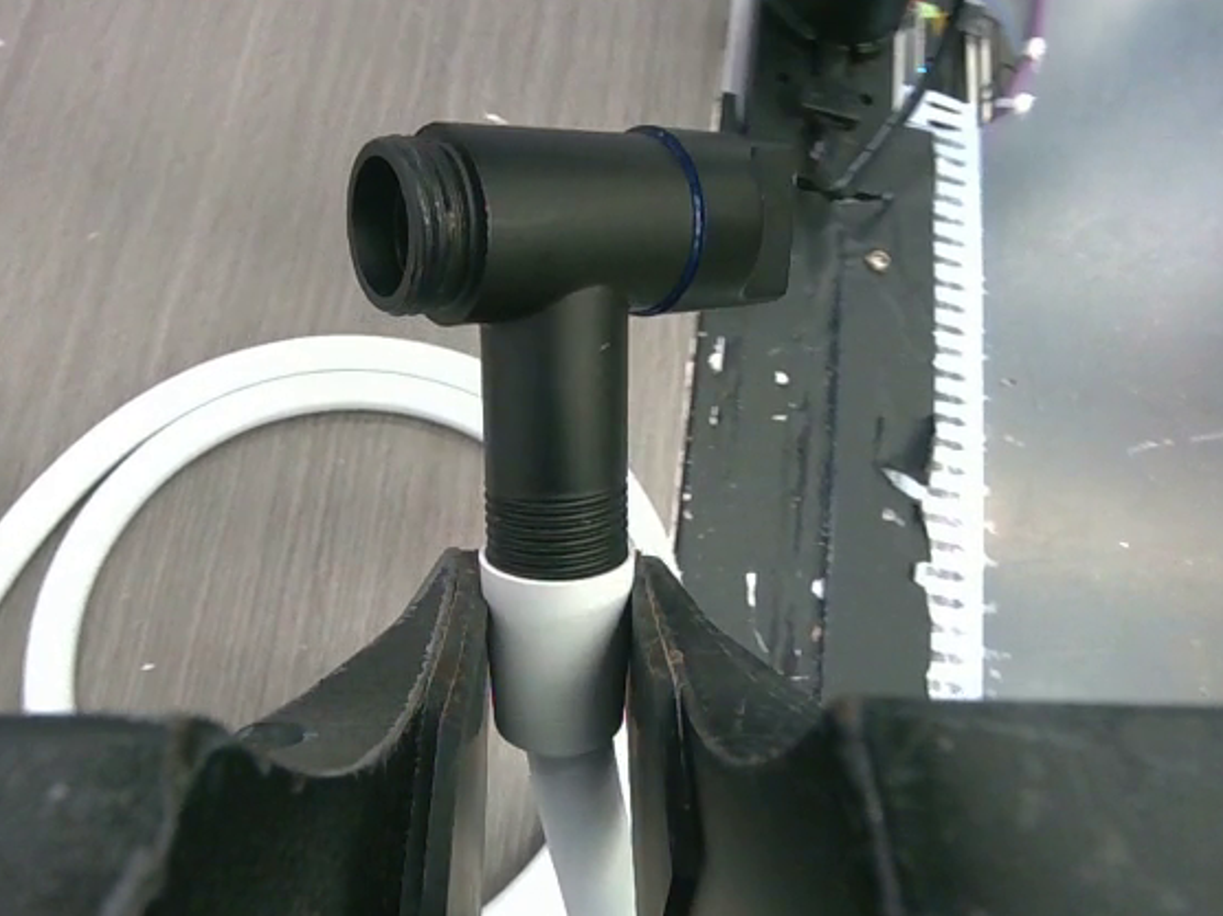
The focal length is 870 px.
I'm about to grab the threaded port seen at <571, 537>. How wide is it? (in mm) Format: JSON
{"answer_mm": 11}
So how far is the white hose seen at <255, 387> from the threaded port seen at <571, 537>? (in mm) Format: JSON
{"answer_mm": 220}
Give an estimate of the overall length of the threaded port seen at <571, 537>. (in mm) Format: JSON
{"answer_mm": 20}
